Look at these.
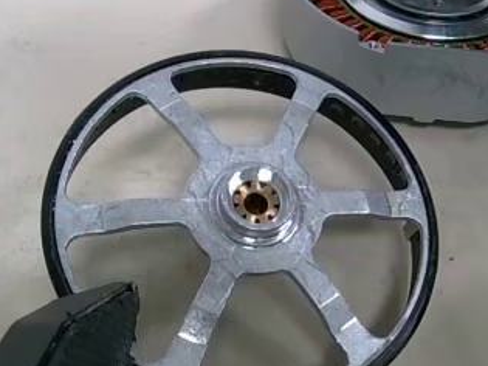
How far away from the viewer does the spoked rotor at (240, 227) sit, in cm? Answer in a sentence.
It's 11.9 cm away.
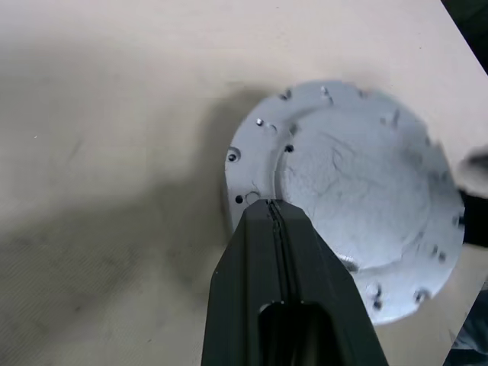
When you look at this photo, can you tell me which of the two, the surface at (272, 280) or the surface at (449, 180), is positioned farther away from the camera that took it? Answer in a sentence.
The surface at (449, 180) is further.
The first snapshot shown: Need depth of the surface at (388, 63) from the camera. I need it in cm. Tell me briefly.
Depth: 16.3 cm.
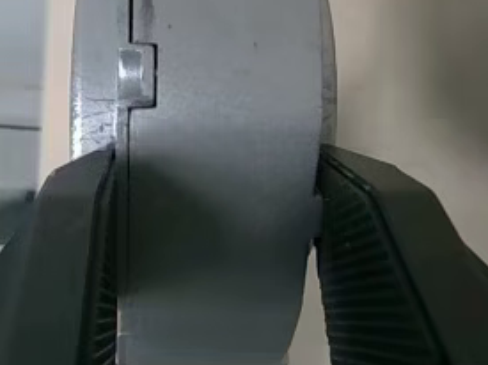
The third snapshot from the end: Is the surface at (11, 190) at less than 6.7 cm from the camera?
no
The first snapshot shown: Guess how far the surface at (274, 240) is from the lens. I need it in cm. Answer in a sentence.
I'd say 12.1 cm.
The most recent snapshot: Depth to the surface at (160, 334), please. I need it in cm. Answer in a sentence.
It's 9.9 cm away.
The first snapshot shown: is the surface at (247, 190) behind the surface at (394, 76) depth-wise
no
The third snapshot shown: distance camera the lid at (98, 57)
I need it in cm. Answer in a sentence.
It's roughly 9.5 cm from the lens.
